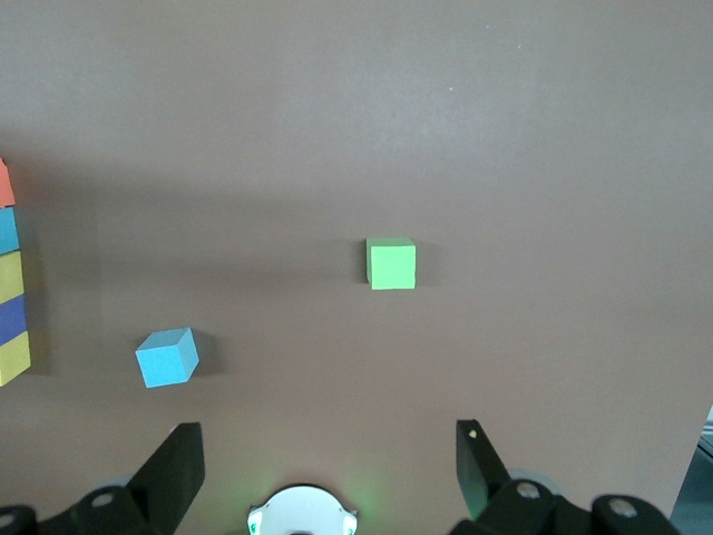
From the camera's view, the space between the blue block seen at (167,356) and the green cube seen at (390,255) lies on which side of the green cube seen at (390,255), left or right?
left
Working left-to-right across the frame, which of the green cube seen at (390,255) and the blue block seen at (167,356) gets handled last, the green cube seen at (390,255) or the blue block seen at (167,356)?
the green cube
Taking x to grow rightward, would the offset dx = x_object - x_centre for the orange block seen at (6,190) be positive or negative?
negative
